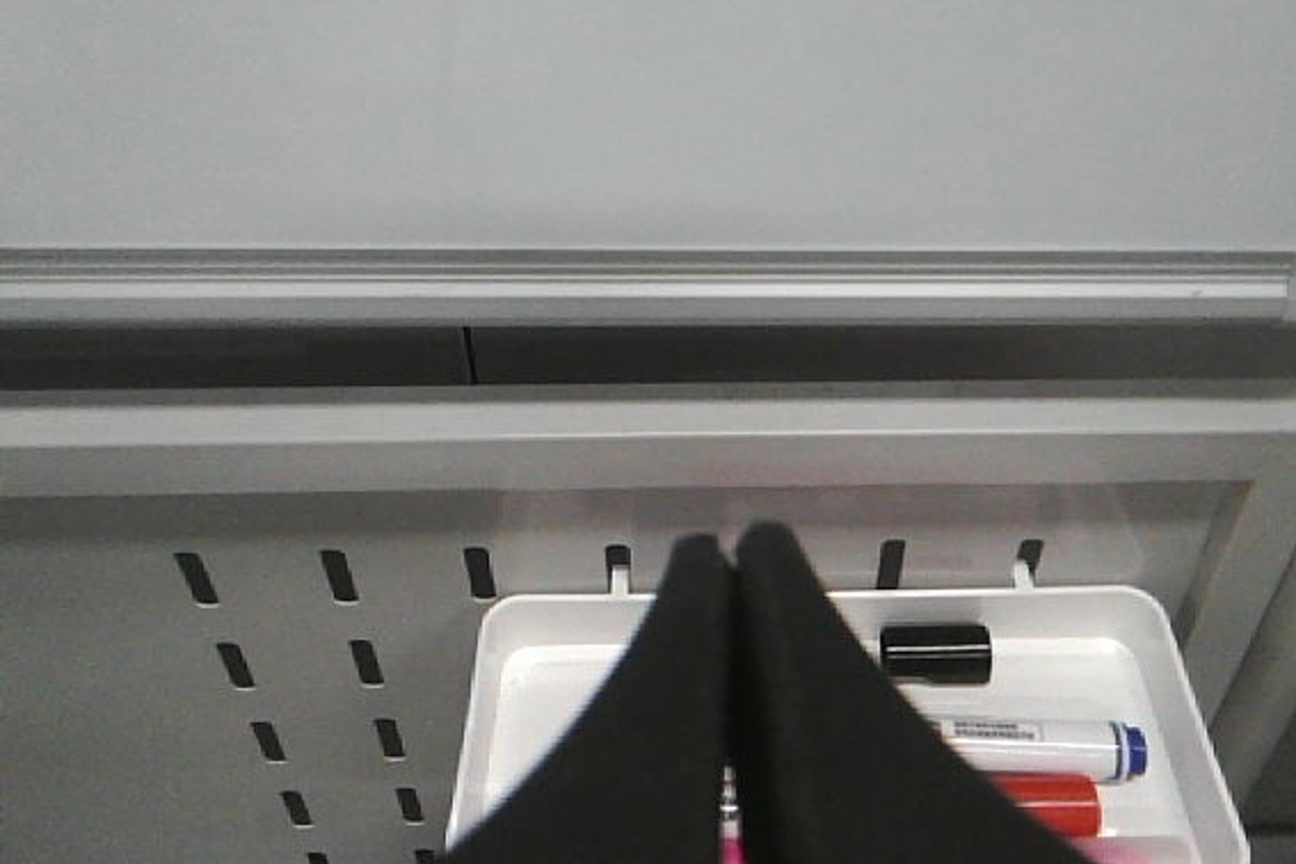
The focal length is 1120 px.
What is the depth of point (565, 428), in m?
0.28
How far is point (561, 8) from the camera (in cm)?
22.8
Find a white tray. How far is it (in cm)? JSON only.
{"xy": [1144, 620], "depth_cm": 32.9}
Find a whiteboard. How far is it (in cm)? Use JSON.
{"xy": [689, 14], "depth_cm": 23.1}
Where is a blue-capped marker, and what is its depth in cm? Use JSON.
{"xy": [1041, 732], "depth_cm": 30.5}
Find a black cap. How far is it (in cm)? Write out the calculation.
Location: (936, 650)
Edges: (936, 625), (936, 682)
Size in pixels = 682 - 625 = 57 px
Real size ≈ 1.6 cm
Depth = focal length * real size / size in pixels = 1120 * 1.6 / 57 = 31.4 cm
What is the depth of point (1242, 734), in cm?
36.6
